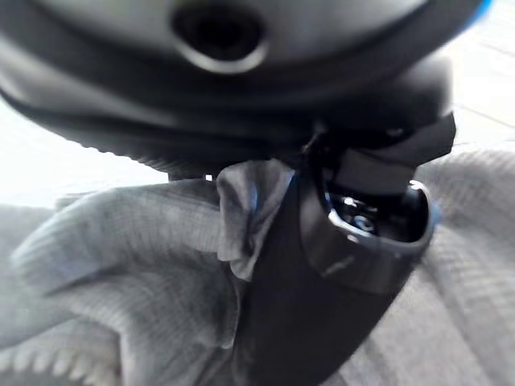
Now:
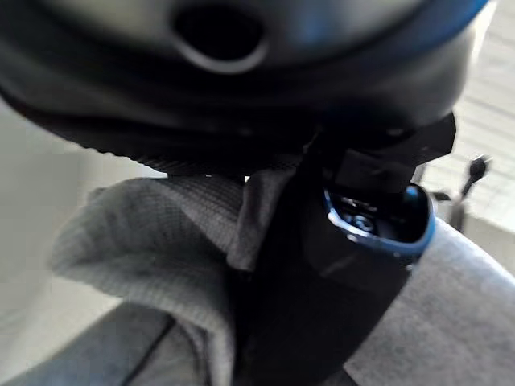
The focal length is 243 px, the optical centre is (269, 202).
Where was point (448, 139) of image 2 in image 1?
on the gripper
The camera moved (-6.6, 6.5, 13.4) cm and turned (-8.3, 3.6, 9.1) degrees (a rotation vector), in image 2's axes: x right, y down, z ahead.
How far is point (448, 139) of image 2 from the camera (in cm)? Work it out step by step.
Same point in image 1: it moves with the camera, so can't triangulate
Depth by eye: about 8.8 cm
